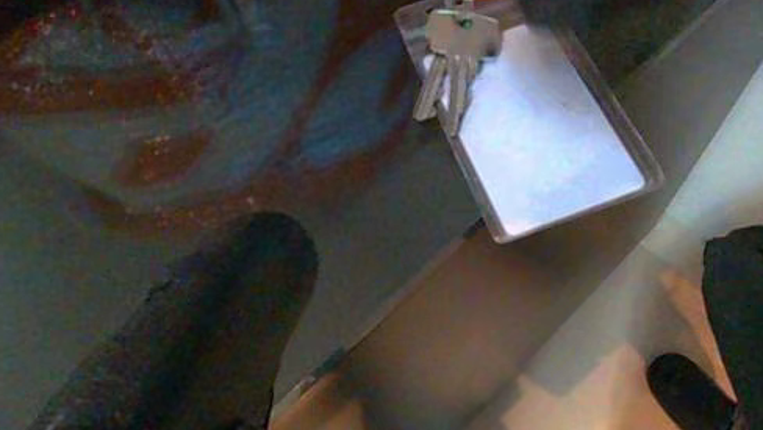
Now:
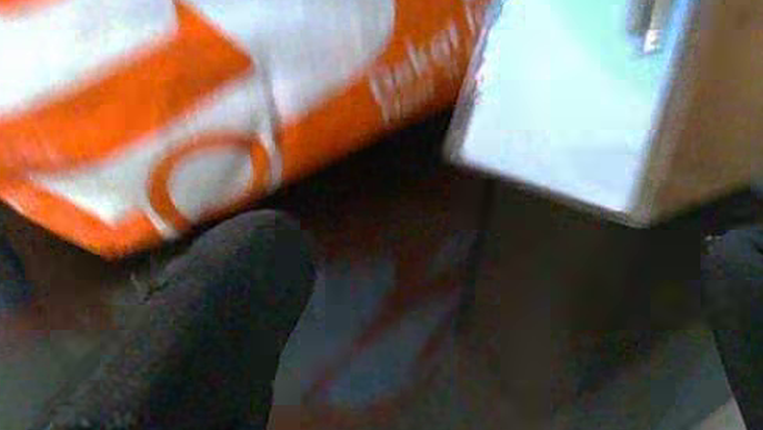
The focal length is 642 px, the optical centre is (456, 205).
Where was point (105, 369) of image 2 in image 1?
on the gripper
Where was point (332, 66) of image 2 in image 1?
out of view
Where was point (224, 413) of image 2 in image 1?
on the gripper
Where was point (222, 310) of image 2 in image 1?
on the gripper
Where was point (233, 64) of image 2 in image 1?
out of view
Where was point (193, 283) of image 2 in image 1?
on the gripper
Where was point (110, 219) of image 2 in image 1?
out of view
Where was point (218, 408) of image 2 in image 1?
on the gripper
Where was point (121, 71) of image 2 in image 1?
out of view
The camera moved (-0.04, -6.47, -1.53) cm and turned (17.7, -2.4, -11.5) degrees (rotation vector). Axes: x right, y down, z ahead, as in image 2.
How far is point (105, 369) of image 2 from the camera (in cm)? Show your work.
Same point in image 1: it moves with the camera, so can't triangulate
Depth by eye ≈ 6.2 cm
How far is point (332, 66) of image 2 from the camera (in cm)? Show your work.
Same point in image 1: out of view, so can't triangulate
Depth by eye ≈ 32.4 cm
